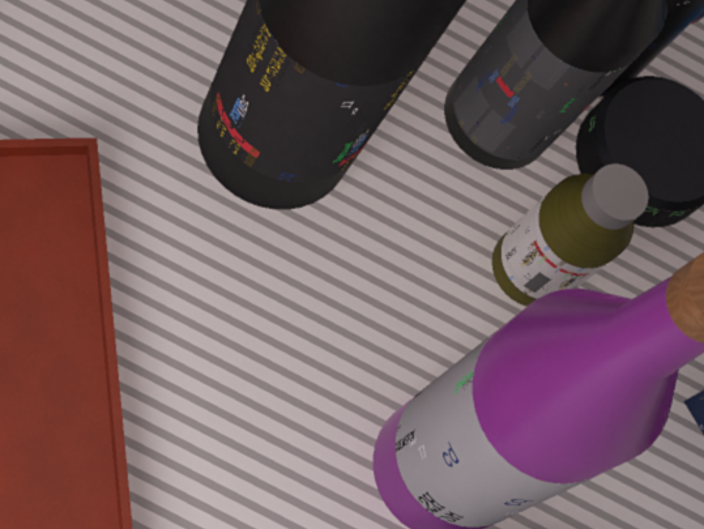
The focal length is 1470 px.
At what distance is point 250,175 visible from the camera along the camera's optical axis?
77.2cm

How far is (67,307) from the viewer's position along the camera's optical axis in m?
0.75

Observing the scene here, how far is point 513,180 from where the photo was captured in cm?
85.1

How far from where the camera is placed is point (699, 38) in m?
0.92

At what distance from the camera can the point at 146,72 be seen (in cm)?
81.0

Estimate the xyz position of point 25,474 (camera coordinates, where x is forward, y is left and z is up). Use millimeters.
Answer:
(717, 159, -102)

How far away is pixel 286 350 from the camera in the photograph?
77.9 centimetres

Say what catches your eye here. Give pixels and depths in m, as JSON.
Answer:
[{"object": "bottle", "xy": [567, 37], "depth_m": 0.717}, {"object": "can", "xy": [657, 145], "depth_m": 0.844}]

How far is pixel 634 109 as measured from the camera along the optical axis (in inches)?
33.38

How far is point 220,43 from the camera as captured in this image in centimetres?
82.8
